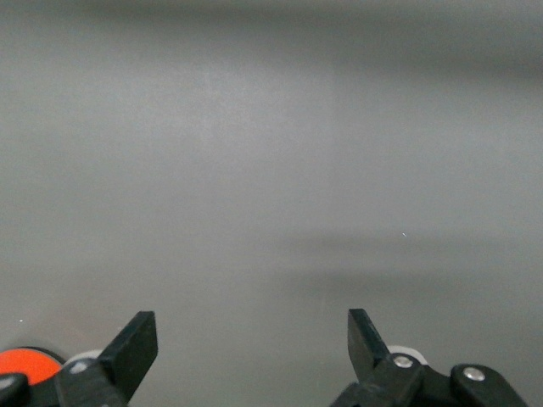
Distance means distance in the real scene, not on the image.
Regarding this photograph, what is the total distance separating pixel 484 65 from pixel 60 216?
75.2cm

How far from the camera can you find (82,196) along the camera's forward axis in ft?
1.847

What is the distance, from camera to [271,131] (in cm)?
54.5

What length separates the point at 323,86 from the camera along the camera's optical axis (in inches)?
21.00

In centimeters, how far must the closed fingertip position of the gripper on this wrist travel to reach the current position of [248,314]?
45.1

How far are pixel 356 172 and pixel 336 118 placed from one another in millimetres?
96

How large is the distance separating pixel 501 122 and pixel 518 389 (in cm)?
49.1

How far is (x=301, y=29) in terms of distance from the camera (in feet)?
1.706

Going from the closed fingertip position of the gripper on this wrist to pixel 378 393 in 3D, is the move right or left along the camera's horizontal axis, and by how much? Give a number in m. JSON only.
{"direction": "right", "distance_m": 0.039}

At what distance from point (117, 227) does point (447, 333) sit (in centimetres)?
62.2

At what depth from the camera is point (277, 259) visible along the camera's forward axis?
22.77 inches

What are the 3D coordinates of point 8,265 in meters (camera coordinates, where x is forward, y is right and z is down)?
(0.580, -0.472, 0.104)

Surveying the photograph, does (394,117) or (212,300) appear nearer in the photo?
(394,117)

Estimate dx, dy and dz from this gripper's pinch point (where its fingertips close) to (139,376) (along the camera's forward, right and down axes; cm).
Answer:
(-3.1, -4.5, 0.7)

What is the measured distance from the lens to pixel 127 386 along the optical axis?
0.125m

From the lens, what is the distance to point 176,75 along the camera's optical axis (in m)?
0.533

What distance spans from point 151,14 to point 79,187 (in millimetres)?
310

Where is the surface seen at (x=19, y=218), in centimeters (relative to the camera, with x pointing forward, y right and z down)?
(56.8, -44.3, 1.9)

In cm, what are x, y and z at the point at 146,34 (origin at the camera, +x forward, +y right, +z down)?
(52.3, -20.5, -27.8)

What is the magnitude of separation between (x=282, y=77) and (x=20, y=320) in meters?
0.635

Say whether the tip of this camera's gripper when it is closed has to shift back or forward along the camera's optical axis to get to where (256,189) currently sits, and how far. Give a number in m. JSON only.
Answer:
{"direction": "forward", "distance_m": 0.396}

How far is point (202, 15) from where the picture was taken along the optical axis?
51.8cm

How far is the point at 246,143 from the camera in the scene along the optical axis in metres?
0.549

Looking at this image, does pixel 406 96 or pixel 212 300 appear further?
pixel 212 300
